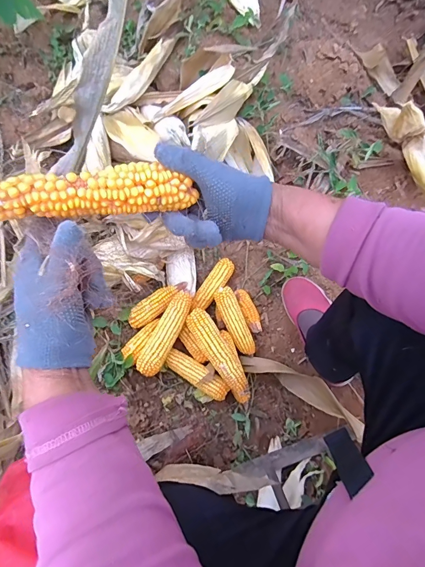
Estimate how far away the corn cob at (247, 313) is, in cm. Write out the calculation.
Edge pixels: (240, 288), (259, 333)
Actual size ≈ 10.7 cm
Size in pixels = √((259 − 240)² + (333 − 288)²) = 49 px
Focal length ≈ 350 px
Distance from the camera = focal length × actual size ÷ size in pixels = 350 × 10.7 ÷ 49 = 76.4 cm
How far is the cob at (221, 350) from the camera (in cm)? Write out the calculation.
Edge pixels: (190, 311), (249, 398)
Actual size ≈ 21.4 cm
Size in pixels = √((249 − 190)² + (398 − 311)²) = 105 px
Distance from the camera = focal length × actual size ÷ size in pixels = 350 × 21.4 ÷ 105 = 71.3 cm
